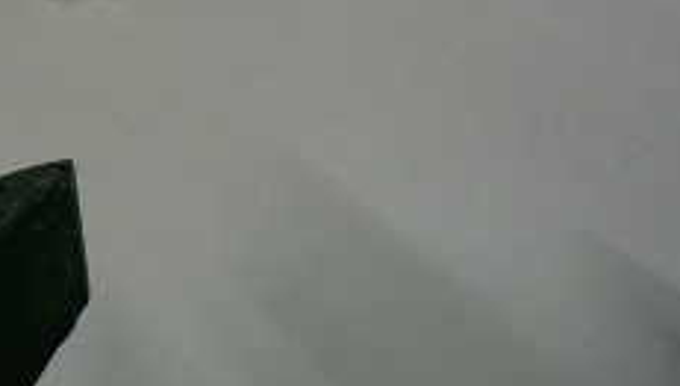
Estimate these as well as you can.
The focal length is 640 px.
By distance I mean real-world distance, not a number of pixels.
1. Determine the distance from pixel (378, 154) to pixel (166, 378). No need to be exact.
Around 62 millimeters, point to point.
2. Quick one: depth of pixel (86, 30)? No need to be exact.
It's roughly 179 millimeters from the lens.
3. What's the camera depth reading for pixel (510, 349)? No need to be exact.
About 117 millimeters.
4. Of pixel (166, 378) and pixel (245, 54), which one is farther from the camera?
Pixel (245, 54) lies farther out.
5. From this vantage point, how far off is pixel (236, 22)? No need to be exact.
Approximately 169 millimeters.
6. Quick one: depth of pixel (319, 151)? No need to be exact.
Around 144 millimeters.
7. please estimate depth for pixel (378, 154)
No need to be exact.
That's 141 millimeters.
